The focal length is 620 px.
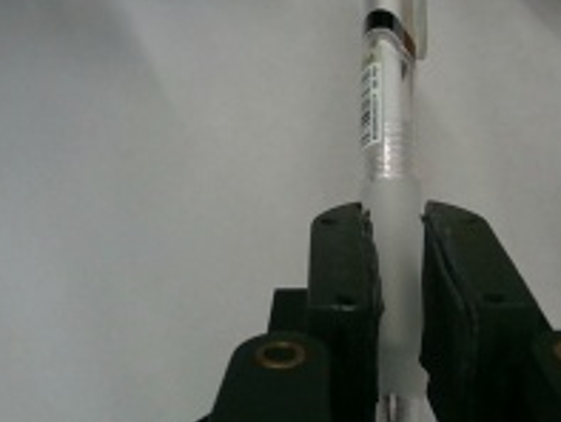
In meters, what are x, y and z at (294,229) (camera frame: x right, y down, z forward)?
(0.005, 0.006, 0.184)

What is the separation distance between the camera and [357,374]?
7.4 centimetres

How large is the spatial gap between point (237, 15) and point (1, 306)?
125 millimetres

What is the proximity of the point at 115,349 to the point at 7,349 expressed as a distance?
0.035 m

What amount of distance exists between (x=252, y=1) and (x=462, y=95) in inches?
3.39

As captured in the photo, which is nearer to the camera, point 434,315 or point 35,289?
point 434,315

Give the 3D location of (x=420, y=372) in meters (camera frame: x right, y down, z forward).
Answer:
(0.020, 0.023, 0.086)

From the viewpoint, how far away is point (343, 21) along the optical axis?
0.212 meters

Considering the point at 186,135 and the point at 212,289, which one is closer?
the point at 212,289

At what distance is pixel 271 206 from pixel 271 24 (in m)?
0.071

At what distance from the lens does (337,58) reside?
0.677ft

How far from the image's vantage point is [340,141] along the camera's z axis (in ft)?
0.633

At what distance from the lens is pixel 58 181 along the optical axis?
214 mm

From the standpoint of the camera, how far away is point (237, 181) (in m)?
0.196

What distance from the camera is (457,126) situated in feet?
0.605

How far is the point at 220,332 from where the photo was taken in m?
0.177

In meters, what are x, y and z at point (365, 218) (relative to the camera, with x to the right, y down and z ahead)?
(0.013, 0.001, 0.094)

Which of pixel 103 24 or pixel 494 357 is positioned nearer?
pixel 494 357

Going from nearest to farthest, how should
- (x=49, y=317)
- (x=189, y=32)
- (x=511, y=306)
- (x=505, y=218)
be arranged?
(x=511, y=306) → (x=505, y=218) → (x=49, y=317) → (x=189, y=32)

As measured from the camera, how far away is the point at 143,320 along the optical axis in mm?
184

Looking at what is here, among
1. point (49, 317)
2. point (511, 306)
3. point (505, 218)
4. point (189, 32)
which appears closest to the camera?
point (511, 306)

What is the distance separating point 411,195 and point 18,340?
0.145 metres
